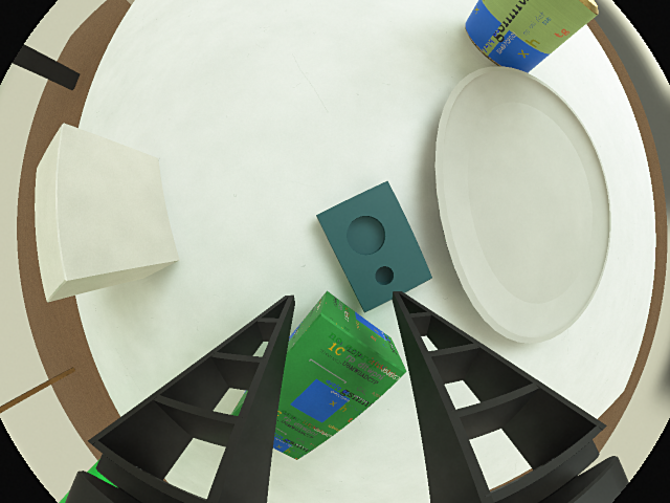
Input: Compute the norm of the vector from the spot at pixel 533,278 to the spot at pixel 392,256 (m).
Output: 0.116
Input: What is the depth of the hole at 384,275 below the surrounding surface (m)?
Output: 0.008
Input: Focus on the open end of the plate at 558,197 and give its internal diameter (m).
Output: 0.207
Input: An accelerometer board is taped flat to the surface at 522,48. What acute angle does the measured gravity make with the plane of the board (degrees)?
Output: 0
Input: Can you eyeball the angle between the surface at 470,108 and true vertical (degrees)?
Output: 70
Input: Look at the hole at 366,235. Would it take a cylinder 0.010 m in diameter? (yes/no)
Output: Yes
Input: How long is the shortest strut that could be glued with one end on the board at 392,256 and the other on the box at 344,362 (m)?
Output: 0.004
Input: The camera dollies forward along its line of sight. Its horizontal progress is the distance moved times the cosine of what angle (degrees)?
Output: 86
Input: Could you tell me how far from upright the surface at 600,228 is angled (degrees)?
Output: 67
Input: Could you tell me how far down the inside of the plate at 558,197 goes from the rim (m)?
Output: 0.012
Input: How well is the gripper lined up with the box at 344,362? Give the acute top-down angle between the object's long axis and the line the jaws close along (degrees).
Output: 50
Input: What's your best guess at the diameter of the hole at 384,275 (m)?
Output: 0.010
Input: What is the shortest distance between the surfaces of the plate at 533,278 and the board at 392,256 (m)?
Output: 0.014
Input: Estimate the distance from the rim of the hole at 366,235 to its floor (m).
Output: 0.004
